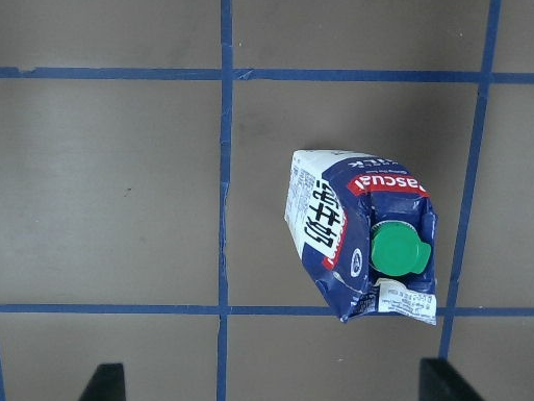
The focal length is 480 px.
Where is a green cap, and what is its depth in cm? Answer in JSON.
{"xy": [399, 253], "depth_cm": 28.5}
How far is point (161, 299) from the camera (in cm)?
50.2
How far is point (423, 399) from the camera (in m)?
0.144
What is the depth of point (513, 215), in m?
0.481
